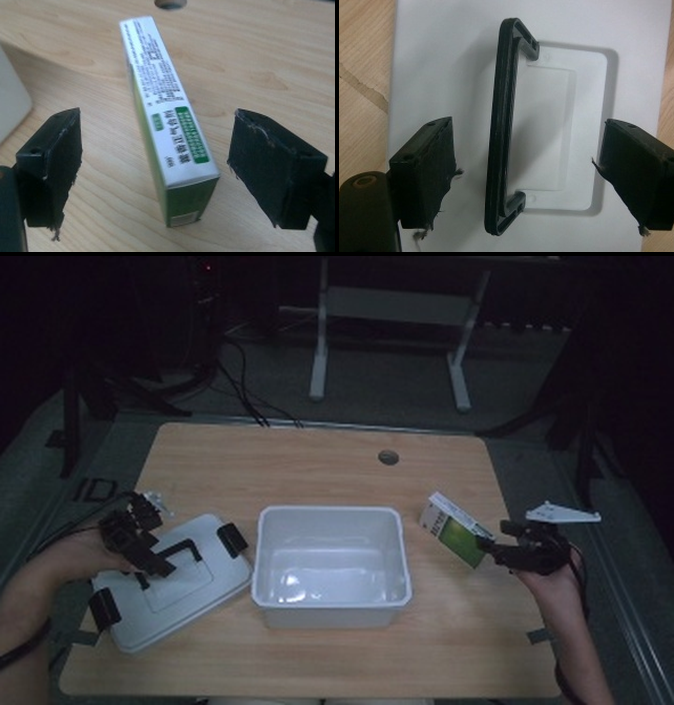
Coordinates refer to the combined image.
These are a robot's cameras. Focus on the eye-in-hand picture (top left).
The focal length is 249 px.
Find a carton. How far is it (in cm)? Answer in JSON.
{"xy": [166, 127], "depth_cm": 13.6}
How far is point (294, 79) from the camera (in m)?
0.269
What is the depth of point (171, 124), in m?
0.137
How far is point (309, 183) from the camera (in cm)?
6.8
